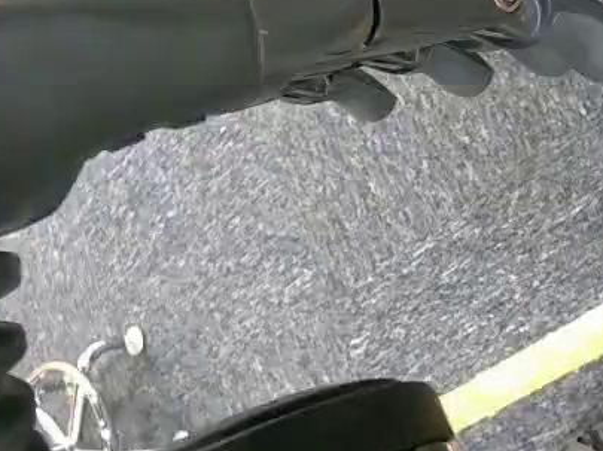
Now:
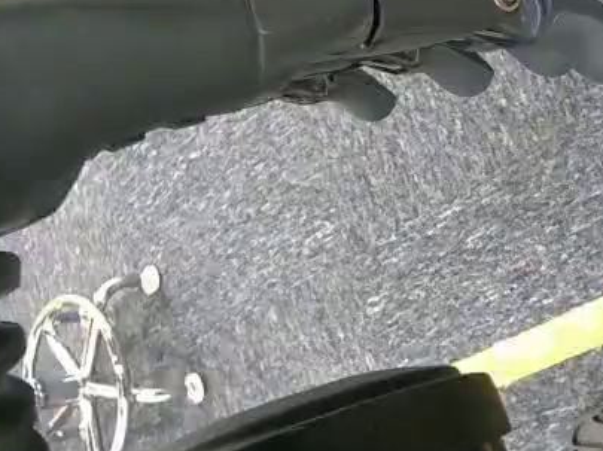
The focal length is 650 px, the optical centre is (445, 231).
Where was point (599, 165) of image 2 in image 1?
[561, 193]
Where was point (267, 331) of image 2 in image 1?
[253, 382]
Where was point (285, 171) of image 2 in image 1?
[261, 223]
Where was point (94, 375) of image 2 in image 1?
[81, 442]
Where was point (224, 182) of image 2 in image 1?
[202, 238]
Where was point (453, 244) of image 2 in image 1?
[428, 281]
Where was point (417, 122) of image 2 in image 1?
[385, 165]
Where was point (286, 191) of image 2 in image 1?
[264, 242]
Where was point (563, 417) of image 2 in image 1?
[548, 442]
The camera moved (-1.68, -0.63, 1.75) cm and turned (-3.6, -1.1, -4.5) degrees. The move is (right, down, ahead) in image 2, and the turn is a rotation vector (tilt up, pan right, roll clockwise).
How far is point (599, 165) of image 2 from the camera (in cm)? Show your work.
Same point in image 1: (561, 193)
Lens distortion: small
With the camera's turn undone = (561, 193) rotated by (3.6, 1.1, 4.5) degrees = (579, 161)
Disparity in x = 579 - 599 = -20 px
Pixels from centre = 579 - 445 = 134 px
Depth = (focal length * move right - pixels from centre * move ahead) / disparity = (650 * (-1.68) - 134 * 1.75) / (-20) = (-1092 - 234.5) / (-20) = -1326.5 / (-20) = 66.3 cm
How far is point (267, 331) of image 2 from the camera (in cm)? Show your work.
Same point in image 1: (253, 382)
Lens distortion: small
With the camera's turn undone = (253, 382) rotated by (3.6, 1.1, 4.5) degrees = (259, 324)
Disparity in x = 259 - 267 = -8 px, too small to triangulate
Depth by eye ~ 92.7 cm
